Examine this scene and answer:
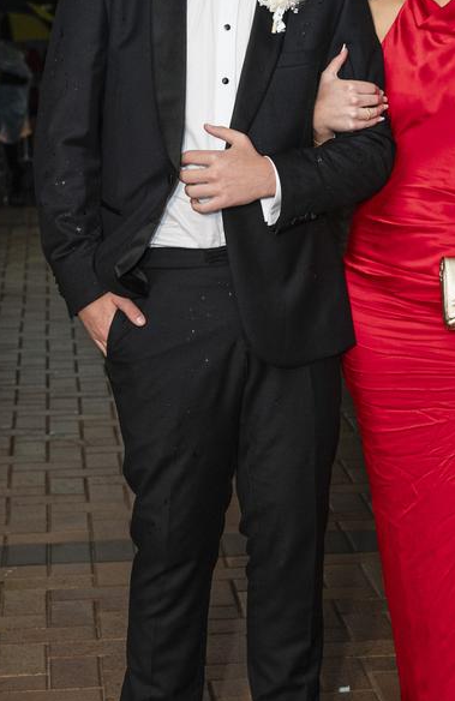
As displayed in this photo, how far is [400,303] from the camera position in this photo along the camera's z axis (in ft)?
12.6

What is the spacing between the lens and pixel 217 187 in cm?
335

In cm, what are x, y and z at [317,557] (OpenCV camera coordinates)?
(21, 48, 377)

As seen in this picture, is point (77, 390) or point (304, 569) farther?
point (77, 390)

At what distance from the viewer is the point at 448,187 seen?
376cm

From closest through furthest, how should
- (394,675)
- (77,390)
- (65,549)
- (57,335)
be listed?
(394,675) → (65,549) → (77,390) → (57,335)

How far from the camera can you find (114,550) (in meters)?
5.94

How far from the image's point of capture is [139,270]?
353 centimetres

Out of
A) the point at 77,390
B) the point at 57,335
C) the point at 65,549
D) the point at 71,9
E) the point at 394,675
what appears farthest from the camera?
the point at 57,335

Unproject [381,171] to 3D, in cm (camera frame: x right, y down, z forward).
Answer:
(34, -40, 358)

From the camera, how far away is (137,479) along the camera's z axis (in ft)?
12.1

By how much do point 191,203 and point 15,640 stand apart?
2.12m

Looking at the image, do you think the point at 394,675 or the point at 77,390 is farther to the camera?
the point at 77,390

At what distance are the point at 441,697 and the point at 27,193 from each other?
16.1 meters

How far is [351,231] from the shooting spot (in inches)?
158

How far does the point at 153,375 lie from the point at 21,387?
5417 millimetres

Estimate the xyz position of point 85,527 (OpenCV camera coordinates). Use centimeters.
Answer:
(-54, 67, 624)

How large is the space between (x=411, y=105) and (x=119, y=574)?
2470 millimetres

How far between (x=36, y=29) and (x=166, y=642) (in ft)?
65.1

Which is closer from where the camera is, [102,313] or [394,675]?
[102,313]

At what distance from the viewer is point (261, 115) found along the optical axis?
3.50 metres

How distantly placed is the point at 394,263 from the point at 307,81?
539mm

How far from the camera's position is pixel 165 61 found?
11.3 ft
